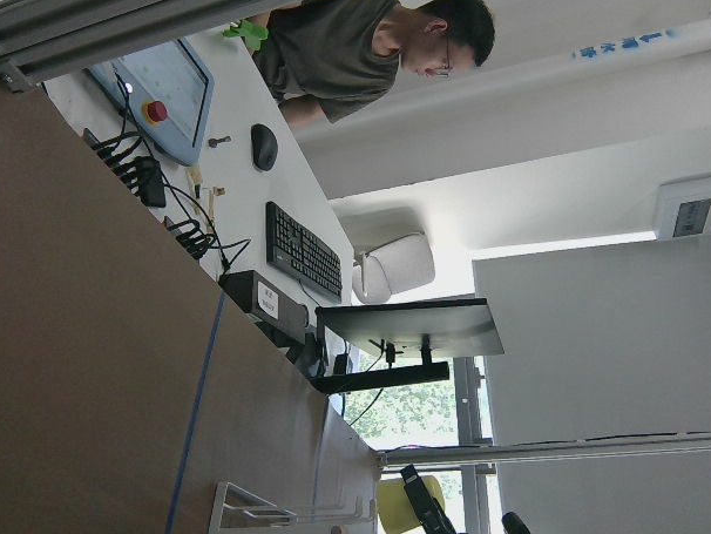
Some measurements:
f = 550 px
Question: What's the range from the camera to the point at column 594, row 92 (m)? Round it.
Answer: About 2.24 m

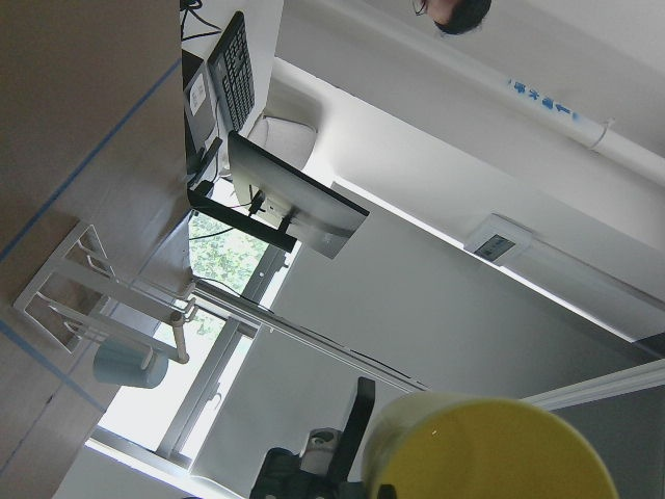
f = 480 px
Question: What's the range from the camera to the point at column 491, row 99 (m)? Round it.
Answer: About 2.36 m

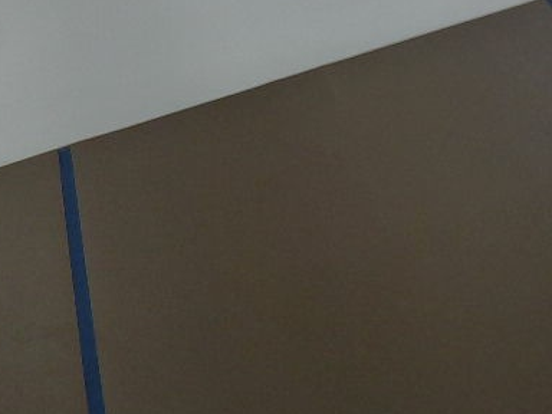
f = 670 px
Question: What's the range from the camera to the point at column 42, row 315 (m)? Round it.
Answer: About 0.45 m

